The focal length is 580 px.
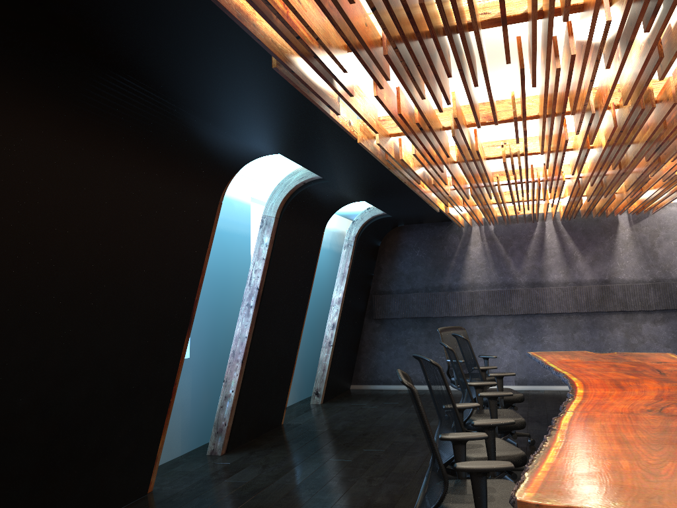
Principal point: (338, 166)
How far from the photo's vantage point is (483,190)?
25.1 feet

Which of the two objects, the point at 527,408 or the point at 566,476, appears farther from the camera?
the point at 527,408

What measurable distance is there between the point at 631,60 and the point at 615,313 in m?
7.61

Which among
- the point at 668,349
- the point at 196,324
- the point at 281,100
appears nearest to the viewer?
the point at 281,100

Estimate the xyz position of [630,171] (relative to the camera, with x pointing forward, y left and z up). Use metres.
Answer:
(6.44, -3.24, -0.05)

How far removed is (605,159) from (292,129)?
3.21 m

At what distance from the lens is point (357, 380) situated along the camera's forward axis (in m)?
11.1

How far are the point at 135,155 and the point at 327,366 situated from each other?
646cm

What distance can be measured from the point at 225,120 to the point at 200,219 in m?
1.28

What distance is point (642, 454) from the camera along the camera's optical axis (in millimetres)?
2935

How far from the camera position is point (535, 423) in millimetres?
7519

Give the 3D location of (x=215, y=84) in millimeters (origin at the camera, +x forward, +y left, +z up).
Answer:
(3781, 800, 539)

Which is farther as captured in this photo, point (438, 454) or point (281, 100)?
point (281, 100)

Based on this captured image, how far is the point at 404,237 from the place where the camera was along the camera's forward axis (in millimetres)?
11406

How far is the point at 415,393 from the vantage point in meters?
3.05

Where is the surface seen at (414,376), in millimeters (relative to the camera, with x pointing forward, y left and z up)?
(10807, -1411, -3907)

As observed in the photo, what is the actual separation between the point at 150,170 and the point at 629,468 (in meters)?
3.68

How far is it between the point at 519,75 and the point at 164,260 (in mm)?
3249

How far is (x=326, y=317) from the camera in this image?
38.5 feet

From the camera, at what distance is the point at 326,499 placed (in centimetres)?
493

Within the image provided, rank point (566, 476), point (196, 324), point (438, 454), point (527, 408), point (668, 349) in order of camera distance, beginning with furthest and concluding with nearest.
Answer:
point (668, 349), point (527, 408), point (196, 324), point (438, 454), point (566, 476)

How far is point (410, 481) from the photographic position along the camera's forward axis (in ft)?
17.5

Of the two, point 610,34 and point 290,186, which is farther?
point 290,186
